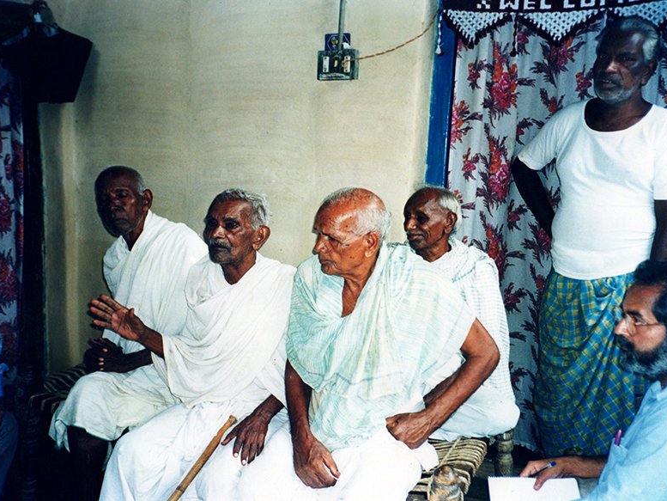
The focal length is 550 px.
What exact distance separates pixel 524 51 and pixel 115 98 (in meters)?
3.00

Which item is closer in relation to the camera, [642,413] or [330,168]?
[642,413]

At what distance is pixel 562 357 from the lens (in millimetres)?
2871

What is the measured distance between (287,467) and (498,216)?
1.94 m

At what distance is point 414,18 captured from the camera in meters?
3.31

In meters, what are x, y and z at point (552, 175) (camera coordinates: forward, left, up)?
(3.20, -1.27, 0.43)

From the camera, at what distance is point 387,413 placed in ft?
7.60

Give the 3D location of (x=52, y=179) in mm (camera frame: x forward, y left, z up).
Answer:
(4346, 2191, 556)

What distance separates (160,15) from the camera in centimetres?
404

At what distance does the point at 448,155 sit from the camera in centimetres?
339

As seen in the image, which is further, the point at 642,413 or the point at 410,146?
the point at 410,146

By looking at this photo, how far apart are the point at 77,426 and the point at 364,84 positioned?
251cm

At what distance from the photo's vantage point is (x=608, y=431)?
2.72 metres

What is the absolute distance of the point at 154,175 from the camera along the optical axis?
4.23 m

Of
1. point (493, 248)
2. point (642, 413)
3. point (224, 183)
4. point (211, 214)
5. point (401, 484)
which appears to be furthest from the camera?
point (224, 183)

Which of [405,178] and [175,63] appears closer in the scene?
[405,178]

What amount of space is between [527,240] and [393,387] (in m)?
1.52

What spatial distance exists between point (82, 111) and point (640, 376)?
4.24 m

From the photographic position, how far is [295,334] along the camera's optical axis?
2557 mm

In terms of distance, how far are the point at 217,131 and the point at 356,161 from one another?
111 cm

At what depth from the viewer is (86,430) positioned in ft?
8.99

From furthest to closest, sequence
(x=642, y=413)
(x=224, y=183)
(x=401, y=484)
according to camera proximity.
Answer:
1. (x=224, y=183)
2. (x=401, y=484)
3. (x=642, y=413)

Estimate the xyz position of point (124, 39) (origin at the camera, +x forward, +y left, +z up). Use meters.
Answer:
(4.18, 1.58, 1.59)
